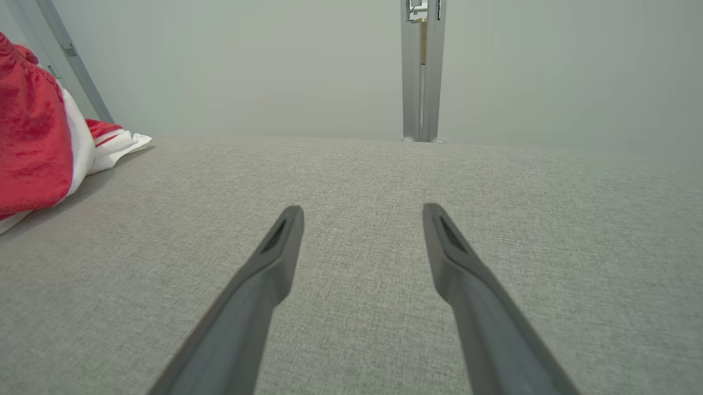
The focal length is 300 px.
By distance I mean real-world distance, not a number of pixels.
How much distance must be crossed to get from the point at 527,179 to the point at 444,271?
0.220 m

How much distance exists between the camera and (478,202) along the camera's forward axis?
0.236 metres

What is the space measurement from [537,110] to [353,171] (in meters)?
0.449

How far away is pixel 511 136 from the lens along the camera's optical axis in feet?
1.942

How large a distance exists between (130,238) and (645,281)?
1.183 feet

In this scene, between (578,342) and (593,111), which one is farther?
(593,111)

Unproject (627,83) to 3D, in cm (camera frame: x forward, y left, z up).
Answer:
(47.7, -46.4, 19.2)

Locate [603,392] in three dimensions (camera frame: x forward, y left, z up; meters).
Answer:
(0.124, -0.109, -0.084)

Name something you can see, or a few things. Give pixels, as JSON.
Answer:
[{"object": "garment", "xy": [14, 130]}]

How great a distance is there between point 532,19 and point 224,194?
1.782ft

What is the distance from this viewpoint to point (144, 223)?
25.8 cm

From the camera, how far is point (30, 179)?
0.286 metres

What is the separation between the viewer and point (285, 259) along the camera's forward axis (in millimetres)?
85

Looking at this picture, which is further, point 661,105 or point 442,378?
point 661,105

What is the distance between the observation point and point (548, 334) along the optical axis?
0.146 metres

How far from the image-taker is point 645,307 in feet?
0.499

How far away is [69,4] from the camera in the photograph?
740mm

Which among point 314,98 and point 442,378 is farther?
point 314,98
